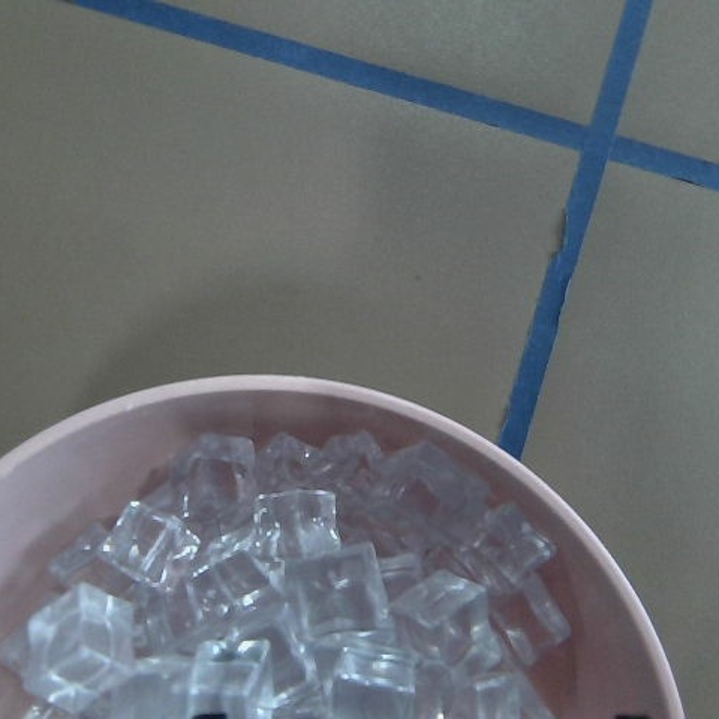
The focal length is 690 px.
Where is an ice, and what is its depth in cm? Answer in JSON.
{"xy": [81, 635], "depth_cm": 18.6}
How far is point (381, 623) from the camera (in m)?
0.196
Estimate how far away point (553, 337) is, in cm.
26.1
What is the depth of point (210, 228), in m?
0.263
